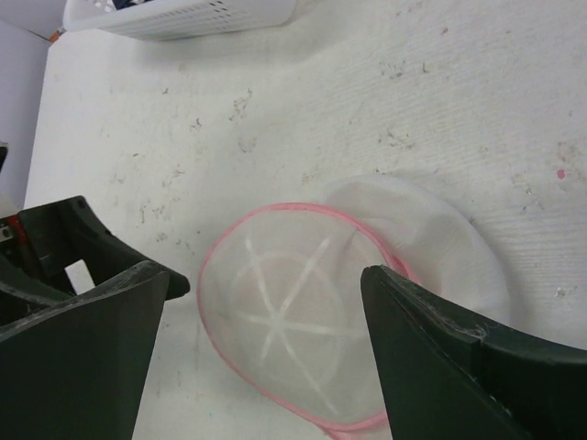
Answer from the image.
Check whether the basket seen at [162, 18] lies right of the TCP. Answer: no
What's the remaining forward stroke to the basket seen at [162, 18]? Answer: about 34.8 centimetres
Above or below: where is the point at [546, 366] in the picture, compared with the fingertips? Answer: below
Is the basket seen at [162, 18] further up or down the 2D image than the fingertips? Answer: up
